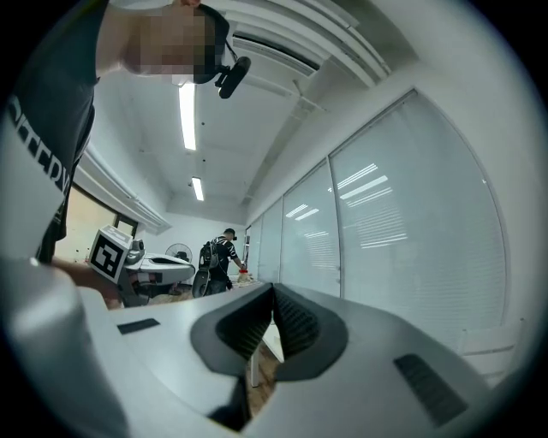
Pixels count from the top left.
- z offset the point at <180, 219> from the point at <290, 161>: 1.79m.
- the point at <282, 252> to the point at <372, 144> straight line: 1.74m.
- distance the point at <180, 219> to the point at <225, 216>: 1.69m.
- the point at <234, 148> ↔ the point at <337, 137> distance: 2.26m.
